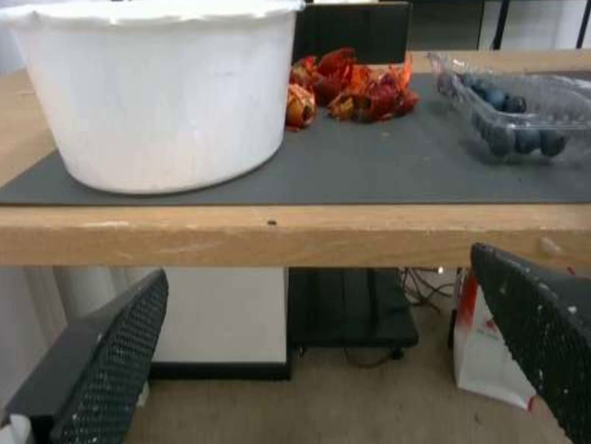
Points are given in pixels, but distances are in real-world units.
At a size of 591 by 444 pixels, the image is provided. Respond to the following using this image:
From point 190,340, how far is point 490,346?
88.9 cm

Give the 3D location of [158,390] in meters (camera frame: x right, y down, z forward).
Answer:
(-0.433, 0.397, 1.127)

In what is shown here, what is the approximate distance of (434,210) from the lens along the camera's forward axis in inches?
9.54

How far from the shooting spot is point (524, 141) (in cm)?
28.5

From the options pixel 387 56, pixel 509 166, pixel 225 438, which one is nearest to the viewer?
pixel 509 166

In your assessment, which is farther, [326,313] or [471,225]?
[326,313]

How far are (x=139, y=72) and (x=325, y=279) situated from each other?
4.098 ft

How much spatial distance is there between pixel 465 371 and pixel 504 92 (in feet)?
2.945

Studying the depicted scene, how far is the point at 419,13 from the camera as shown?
262.3 centimetres

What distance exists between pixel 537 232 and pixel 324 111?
9.87 inches

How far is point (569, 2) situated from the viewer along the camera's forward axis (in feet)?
8.855

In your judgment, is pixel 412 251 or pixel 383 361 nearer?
pixel 412 251

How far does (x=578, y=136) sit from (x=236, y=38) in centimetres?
26.4

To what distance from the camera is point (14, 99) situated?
0.511 m

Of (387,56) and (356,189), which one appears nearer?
(356,189)

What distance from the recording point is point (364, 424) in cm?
104.5

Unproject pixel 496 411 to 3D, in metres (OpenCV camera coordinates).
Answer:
(0.588, 0.416, 1.075)

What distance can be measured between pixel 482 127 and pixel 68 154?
320 millimetres

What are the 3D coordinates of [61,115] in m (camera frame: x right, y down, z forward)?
(-0.155, -0.053, 0.238)

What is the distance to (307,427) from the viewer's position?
3.397ft

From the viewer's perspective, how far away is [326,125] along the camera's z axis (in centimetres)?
38.4

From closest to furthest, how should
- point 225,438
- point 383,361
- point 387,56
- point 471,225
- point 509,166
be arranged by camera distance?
1. point 471,225
2. point 509,166
3. point 387,56
4. point 225,438
5. point 383,361

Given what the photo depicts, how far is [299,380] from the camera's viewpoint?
1.157 meters
